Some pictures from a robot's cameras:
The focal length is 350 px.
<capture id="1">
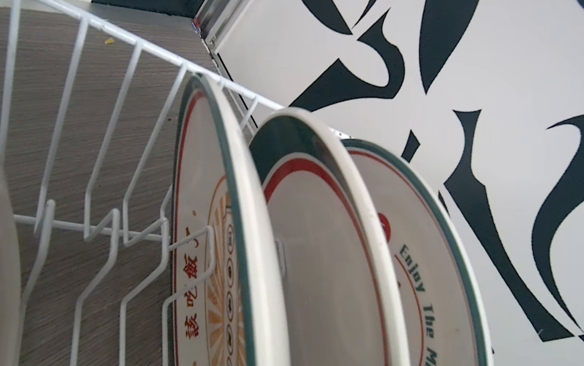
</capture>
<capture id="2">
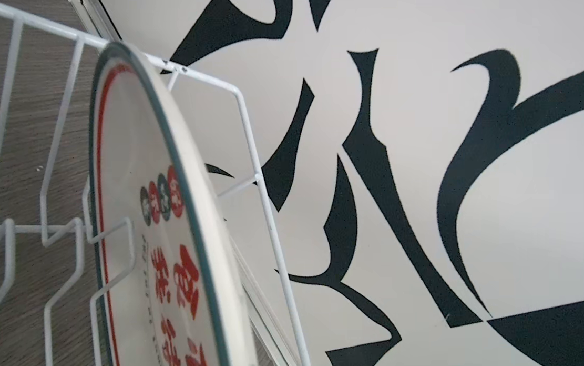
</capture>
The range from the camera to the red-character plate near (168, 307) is 6 in.
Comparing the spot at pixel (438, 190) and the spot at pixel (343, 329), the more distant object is the spot at pixel (343, 329).
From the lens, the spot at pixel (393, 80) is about 10 in away.
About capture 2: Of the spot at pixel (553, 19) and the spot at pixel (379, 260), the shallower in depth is the spot at pixel (553, 19).
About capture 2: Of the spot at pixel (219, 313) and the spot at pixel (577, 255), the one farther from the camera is the spot at pixel (577, 255).
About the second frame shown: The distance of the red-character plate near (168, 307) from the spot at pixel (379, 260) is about 8 in.
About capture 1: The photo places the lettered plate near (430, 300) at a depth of 6 in.
